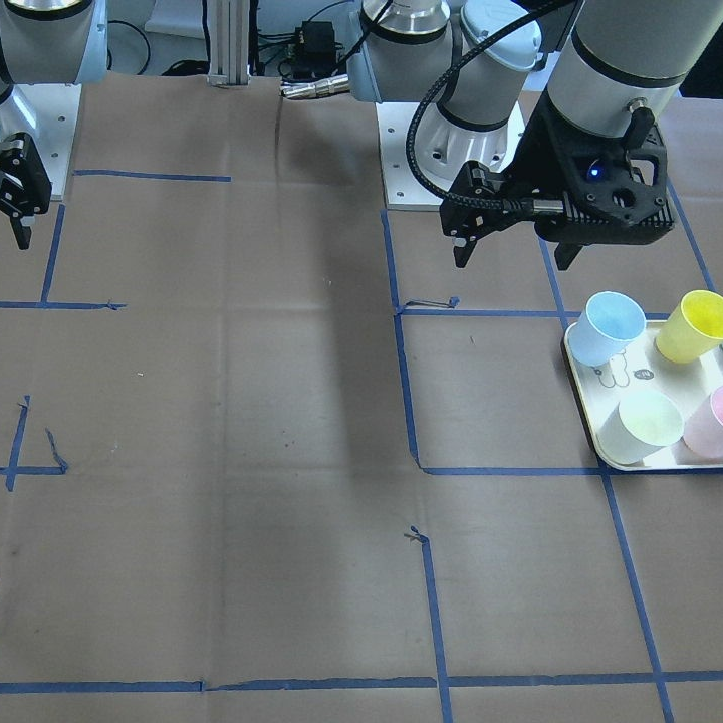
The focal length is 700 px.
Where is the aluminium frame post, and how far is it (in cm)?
(229, 19), 108.7 cm
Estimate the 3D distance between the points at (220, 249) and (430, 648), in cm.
60.0
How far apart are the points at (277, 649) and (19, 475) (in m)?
0.364
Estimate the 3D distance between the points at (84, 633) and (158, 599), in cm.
8.3
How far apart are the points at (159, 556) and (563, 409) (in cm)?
54.7
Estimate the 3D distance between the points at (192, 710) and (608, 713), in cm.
43.8
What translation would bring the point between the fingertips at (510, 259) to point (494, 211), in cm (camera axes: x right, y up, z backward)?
-3.4, 2.9, 6.3
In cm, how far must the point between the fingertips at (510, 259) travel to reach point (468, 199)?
10.9
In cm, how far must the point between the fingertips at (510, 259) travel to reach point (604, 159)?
16.1
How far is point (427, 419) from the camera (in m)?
0.903
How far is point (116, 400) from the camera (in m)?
0.898
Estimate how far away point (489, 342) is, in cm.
96.3
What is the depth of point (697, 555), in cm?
83.2
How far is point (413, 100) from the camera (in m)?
0.990
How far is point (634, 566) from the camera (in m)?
0.823
